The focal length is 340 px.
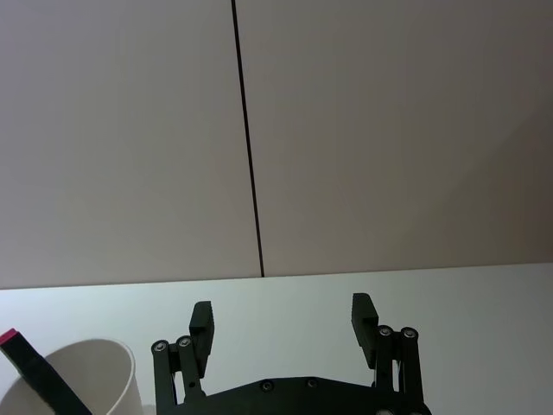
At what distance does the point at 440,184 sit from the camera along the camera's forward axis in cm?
43.2

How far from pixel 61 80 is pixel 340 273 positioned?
437 mm

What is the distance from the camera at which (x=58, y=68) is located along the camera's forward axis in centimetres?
38.1

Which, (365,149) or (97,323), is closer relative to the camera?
(365,149)

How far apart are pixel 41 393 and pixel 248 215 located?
284mm

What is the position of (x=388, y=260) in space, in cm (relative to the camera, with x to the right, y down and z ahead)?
(16.5, 7.7, 49.2)

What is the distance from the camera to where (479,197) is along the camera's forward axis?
0.438 meters

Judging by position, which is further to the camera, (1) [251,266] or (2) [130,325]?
(1) [251,266]

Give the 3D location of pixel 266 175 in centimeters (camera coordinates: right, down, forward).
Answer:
(-1.0, -4.2, 43.4)

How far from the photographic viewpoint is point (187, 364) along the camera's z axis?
0.474 ft

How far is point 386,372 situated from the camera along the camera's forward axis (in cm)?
14.0

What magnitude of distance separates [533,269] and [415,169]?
0.794 ft

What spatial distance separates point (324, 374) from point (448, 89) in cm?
34.3

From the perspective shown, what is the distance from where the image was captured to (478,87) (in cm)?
37.4

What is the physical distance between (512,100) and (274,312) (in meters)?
0.380

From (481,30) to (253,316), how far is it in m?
0.417

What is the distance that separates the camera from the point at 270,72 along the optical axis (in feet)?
1.234

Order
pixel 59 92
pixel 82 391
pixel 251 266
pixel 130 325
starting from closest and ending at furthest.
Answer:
1. pixel 82 391
2. pixel 59 92
3. pixel 130 325
4. pixel 251 266

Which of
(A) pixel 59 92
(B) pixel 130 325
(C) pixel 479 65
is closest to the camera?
(C) pixel 479 65

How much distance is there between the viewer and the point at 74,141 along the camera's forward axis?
42.1 cm

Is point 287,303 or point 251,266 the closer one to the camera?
point 287,303

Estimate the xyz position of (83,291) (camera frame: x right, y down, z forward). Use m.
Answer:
(-0.291, 0.128, 0.514)

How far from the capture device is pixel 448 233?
1.532 feet
